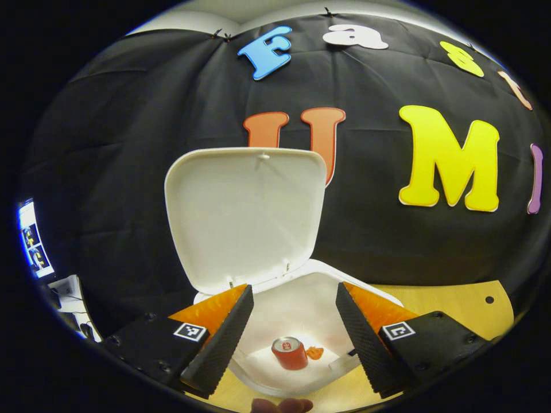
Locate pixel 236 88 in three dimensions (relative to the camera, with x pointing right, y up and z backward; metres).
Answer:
(-0.161, 0.493, -0.536)

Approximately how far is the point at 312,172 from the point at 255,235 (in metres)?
0.114

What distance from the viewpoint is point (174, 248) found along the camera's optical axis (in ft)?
2.158

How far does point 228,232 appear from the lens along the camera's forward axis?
19.2cm

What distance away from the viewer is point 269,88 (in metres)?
0.488

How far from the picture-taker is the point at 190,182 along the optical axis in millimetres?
150

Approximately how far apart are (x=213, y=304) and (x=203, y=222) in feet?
0.303

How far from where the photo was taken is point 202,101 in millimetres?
575

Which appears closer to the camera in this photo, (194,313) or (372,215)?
(194,313)

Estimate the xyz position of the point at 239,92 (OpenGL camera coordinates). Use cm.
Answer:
(-14.8, 46.7, -53.7)

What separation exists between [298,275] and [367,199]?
29.4 cm

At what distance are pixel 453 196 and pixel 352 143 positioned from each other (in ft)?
1.030

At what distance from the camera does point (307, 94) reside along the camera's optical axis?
1.439 feet

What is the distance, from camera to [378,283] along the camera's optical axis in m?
0.469

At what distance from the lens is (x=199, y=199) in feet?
0.529

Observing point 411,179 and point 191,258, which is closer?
point 191,258

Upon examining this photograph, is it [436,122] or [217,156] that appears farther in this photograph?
[436,122]

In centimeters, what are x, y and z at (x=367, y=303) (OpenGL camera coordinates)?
(5.7, -7.1, -9.2)

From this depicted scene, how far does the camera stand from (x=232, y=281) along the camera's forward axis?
21.4 cm

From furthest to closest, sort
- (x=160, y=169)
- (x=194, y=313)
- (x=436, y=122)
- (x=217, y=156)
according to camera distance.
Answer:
(x=160, y=169), (x=436, y=122), (x=217, y=156), (x=194, y=313)

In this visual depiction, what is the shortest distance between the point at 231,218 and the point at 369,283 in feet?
1.727

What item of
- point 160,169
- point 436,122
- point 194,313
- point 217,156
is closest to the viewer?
point 194,313

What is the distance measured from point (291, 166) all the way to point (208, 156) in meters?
0.096
